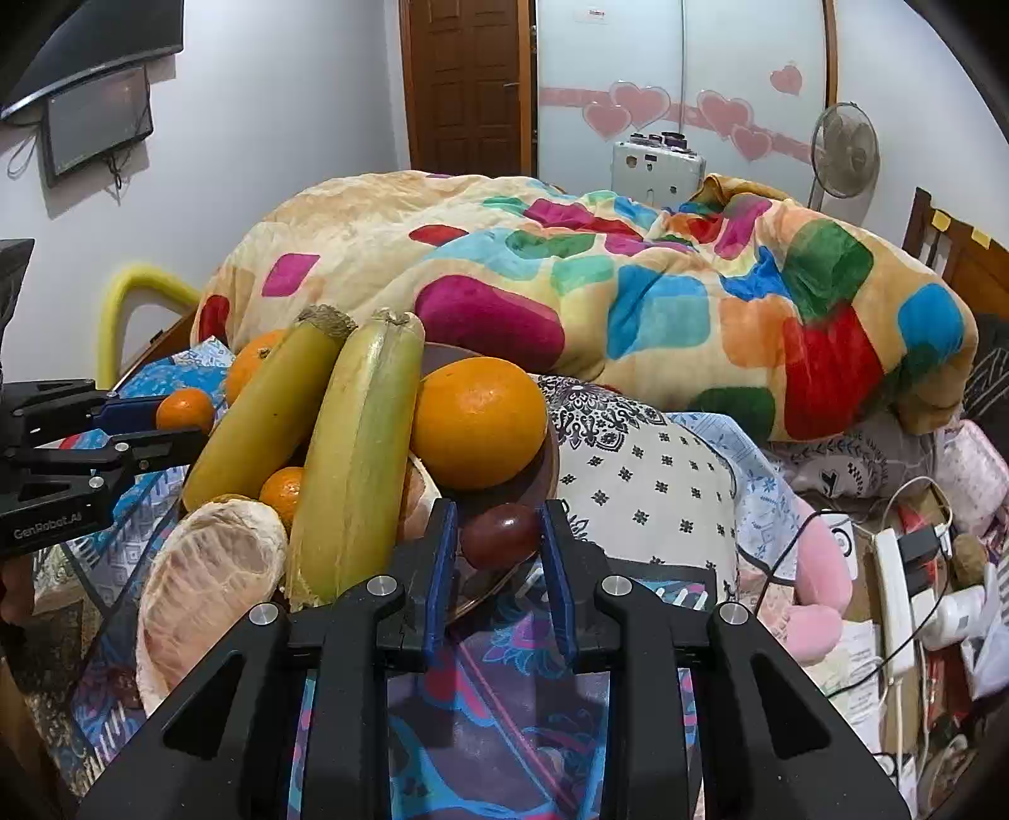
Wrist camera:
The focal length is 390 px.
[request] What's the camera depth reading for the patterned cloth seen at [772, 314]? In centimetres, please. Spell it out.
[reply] Thirty-six centimetres.
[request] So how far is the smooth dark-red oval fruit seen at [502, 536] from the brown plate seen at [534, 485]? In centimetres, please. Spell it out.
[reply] Six centimetres.
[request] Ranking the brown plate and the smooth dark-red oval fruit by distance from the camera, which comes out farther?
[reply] The brown plate.
